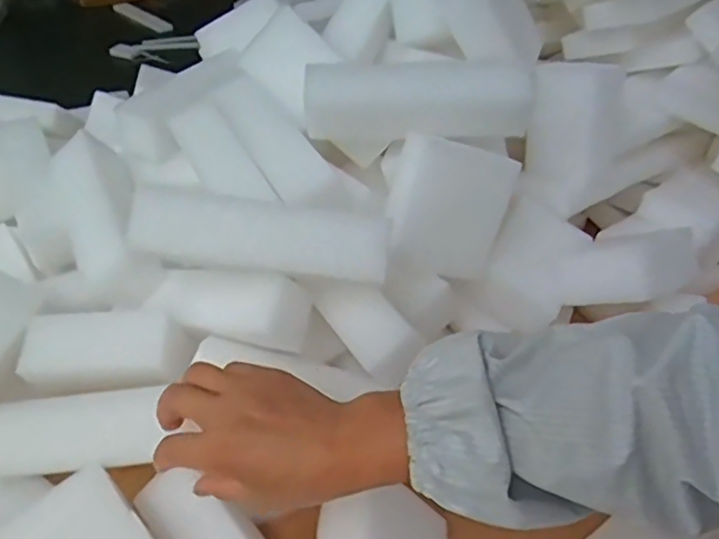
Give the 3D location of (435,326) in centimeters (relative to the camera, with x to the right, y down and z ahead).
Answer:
(7.8, 5.9, 66.0)

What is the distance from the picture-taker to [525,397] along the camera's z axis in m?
0.335

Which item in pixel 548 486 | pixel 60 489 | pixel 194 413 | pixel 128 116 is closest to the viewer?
pixel 548 486

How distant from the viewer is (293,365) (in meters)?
0.518

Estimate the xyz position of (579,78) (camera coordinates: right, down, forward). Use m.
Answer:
(0.219, -0.191, 0.636)

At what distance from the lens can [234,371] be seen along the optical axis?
16.17 inches

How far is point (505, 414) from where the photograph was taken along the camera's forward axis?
336 millimetres

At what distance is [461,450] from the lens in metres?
0.333

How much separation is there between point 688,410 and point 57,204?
1.859ft

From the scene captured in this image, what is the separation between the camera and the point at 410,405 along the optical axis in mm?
352

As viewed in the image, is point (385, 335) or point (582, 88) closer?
point (385, 335)

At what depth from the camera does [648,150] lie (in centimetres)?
70.9

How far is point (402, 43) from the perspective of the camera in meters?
0.653

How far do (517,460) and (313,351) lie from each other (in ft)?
0.734

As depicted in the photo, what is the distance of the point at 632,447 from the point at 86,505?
13.77 inches

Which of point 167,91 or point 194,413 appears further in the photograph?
point 167,91

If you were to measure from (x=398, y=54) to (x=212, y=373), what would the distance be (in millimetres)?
396

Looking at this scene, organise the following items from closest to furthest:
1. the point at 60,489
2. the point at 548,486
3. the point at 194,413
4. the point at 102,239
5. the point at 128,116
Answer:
the point at 548,486, the point at 194,413, the point at 60,489, the point at 102,239, the point at 128,116

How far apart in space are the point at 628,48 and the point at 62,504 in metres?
0.691

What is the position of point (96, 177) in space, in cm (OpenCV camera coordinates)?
(-25.7, -9.0, 61.7)

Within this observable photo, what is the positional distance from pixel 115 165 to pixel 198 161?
4.73 inches

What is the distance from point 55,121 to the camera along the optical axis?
2.511 ft

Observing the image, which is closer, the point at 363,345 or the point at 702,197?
the point at 363,345
